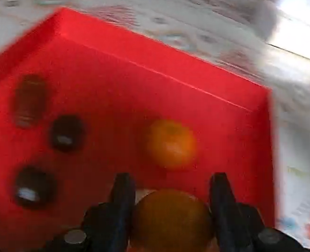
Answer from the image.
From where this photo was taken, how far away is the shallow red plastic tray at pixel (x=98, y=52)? 0.284 metres
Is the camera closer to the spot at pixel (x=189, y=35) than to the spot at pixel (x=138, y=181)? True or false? false
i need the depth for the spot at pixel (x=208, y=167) 0.223 metres
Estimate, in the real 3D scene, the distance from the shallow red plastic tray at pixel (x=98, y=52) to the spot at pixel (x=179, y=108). 0.102 metres
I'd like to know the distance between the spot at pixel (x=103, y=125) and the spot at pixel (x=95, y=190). 0.058 metres
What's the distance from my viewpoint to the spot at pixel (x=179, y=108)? 0.262 metres
